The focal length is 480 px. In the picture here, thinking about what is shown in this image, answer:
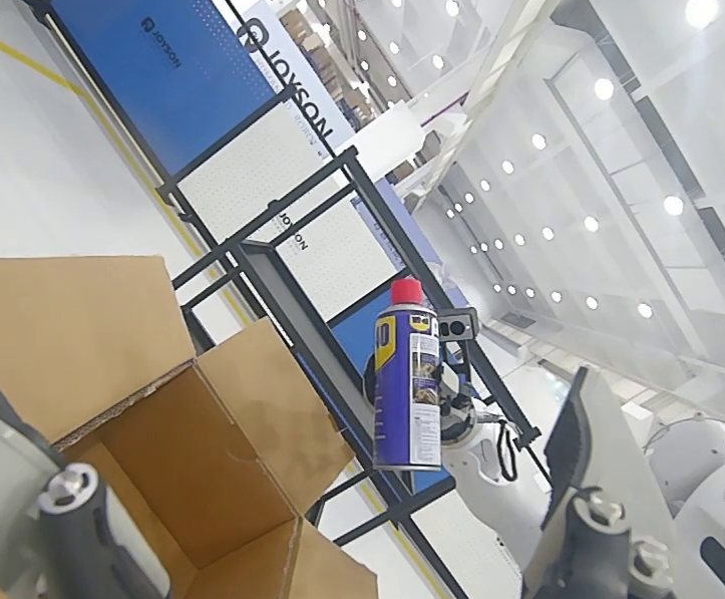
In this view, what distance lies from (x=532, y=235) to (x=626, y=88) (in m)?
2.070

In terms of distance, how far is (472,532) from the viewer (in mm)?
3261

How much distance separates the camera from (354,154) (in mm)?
1084

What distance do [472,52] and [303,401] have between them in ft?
20.392

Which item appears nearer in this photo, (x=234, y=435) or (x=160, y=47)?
(x=234, y=435)

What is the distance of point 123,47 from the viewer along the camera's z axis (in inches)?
124.72

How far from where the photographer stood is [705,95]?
15.087 ft

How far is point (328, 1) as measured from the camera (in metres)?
6.225

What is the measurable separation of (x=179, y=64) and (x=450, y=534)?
3.650 metres

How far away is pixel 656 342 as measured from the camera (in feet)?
21.692

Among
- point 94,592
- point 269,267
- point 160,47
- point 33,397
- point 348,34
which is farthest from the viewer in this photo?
point 348,34

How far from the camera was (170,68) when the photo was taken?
124.70 inches

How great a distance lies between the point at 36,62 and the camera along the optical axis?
2701 millimetres

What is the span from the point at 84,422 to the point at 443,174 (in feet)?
22.519

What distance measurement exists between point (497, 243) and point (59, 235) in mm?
5814

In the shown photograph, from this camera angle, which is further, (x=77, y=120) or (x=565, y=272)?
(x=565, y=272)

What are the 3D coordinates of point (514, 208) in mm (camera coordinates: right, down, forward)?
(2062, -1226, 6731)

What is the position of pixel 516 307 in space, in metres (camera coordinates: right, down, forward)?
(2.183, 0.119, 6.902)

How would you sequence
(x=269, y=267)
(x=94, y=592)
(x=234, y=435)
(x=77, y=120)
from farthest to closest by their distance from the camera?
(x=77, y=120) → (x=269, y=267) → (x=234, y=435) → (x=94, y=592)

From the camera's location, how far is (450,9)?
5.792m

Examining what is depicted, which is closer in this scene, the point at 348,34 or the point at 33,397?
the point at 33,397

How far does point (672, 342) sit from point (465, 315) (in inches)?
280.80

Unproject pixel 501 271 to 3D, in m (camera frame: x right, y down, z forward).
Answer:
(1.941, -0.384, 6.851)
